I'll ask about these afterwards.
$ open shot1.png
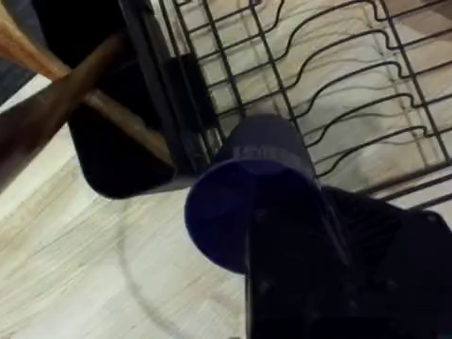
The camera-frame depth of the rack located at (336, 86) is 0.313m.
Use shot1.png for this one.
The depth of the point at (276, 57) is 0.322m.
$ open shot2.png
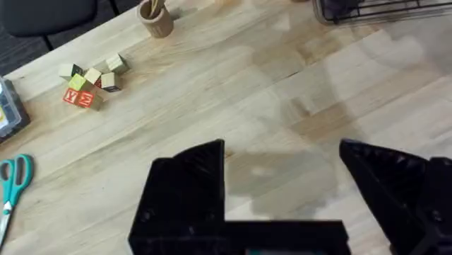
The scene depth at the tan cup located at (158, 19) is 0.516m.
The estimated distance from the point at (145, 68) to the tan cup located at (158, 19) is 0.106m.
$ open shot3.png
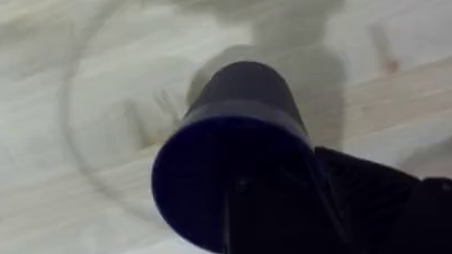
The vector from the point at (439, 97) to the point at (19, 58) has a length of 0.370m.
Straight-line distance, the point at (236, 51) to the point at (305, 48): 0.059m.
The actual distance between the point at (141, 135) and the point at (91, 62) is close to 0.077m.
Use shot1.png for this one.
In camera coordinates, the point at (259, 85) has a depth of 0.320m.
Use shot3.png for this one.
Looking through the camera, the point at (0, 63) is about 0.354m away.
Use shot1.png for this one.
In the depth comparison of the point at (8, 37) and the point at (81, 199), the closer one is the point at (8, 37).
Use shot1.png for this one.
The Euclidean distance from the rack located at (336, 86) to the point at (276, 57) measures 0.062m.
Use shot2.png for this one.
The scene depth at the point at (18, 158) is 0.550m.
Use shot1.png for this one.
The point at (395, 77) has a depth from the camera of 0.308m.
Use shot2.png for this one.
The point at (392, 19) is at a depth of 0.512m.
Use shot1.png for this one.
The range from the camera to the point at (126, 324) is 0.316m.
